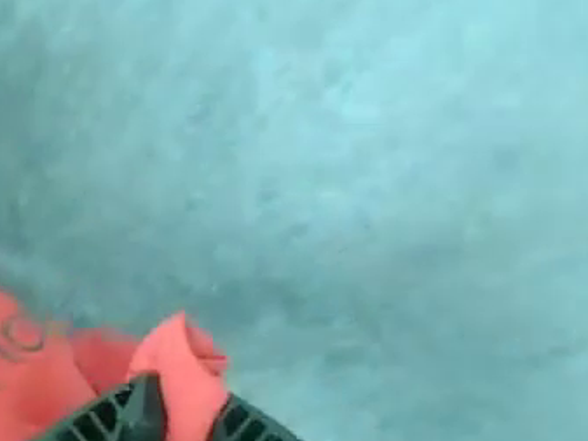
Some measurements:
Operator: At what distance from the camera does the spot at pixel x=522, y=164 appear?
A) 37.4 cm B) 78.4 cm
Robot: A)
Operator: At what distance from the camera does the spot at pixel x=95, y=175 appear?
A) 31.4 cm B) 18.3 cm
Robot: A)
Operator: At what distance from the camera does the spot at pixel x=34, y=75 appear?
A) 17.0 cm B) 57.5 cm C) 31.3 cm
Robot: C)
